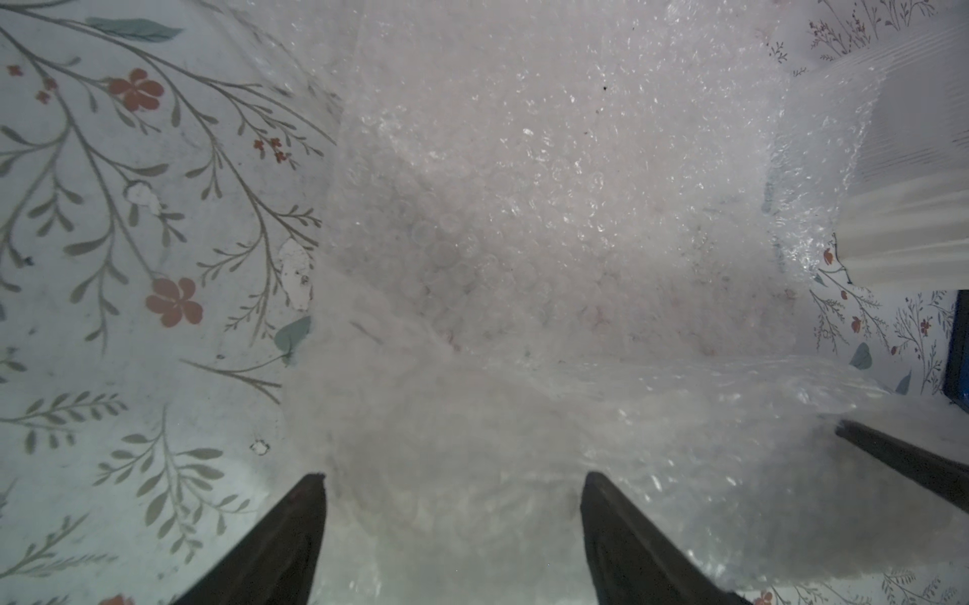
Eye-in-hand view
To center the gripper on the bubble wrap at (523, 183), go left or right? Right, as far as I can tell.
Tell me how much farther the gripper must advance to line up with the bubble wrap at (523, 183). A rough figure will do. About 0.11 m.
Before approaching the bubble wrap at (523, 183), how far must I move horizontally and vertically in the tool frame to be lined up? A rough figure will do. It's 0.03 m right and 0.06 m up in the gripper's frame.
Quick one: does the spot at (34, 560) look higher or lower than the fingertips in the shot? The spot at (34, 560) is lower in the shot.
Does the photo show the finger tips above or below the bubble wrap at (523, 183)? In the photo, the finger tips are below the bubble wrap at (523, 183).
